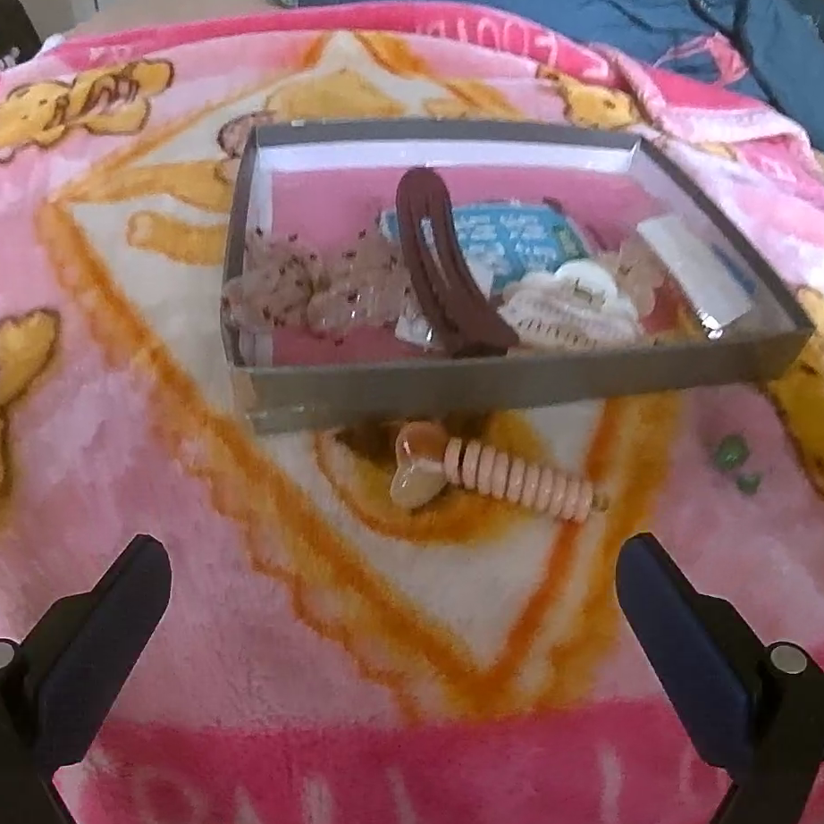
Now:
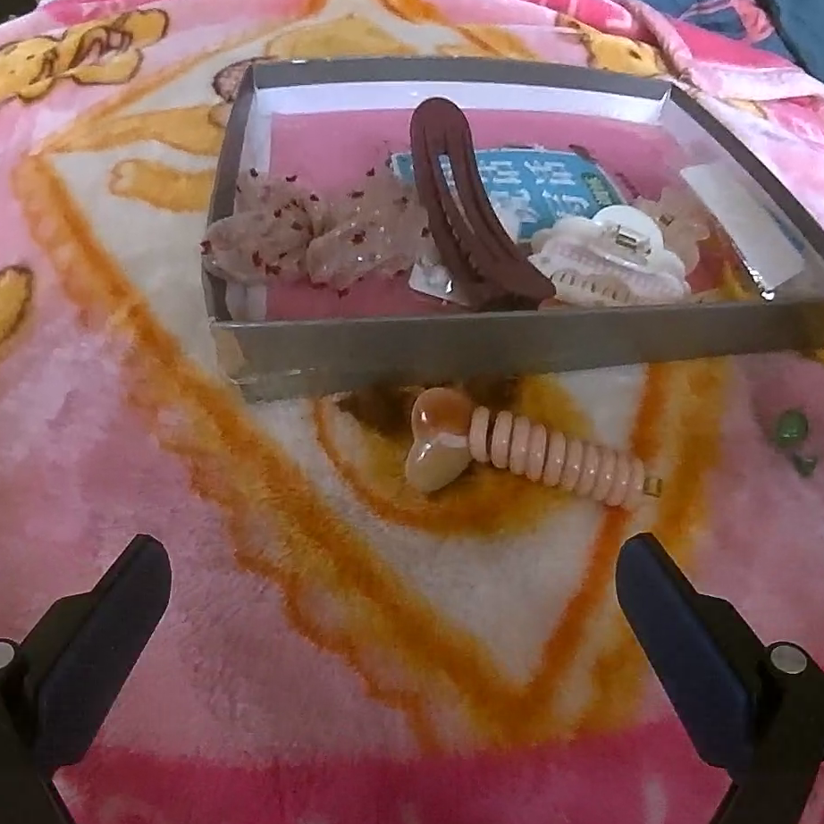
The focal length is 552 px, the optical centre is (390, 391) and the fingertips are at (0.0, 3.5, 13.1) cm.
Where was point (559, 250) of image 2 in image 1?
[524, 302]
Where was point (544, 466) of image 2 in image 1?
[506, 486]
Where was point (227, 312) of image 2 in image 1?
[241, 357]
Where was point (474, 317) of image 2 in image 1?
[449, 363]
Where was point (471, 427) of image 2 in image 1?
[446, 455]
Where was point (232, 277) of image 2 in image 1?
[245, 328]
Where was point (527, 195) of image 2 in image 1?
[502, 249]
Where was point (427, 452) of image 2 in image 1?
[409, 476]
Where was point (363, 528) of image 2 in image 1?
[355, 539]
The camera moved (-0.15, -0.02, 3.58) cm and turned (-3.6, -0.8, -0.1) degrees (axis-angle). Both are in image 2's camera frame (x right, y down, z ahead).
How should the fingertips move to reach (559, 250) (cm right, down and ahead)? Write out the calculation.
In image 1: (524, 302)
Lens distortion: too large to triangulate
Estimated depth ≈ 20.6 cm
Right of the camera ≈ 6.7 cm
Down from the camera ≈ -5.6 cm
From the fingertips = (right, down, depth) - fingertips = (6.7, -5.6, 20.6) - (0.0, 3.5, 13.1) = (6.7, -9.1, 7.5) cm
Would the fingertips close on that exact spot? no
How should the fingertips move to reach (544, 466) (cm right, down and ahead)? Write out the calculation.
In image 1: (506, 486)
Lens distortion: small
With the camera's turn undone = (506, 486) rotated by (3.6, 0.8, 0.1) degrees = (513, 451)
Disparity in x = 513 - 544 = -31 px
Pixels from centre = 513 - 390 = 123 px
Depth = (focal length · move right - pixels from centre · move ahead) / disparity = (552 · (-0.15) - 123 · 3.58) / (-31) = (-82.8 - 440.34) / (-31) = -523.14 / (-31) = 16.9 cm
Right of the camera ≈ 4.9 cm
Down from the camera ≈ 2.4 cm
From the fingertips = (right, down, depth) - fingertips = (4.9, 2.4, 16.9) - (0.0, 3.5, 13.1) = (4.9, -1.1, 3.8) cm
Would the fingertips close on that exact spot? no
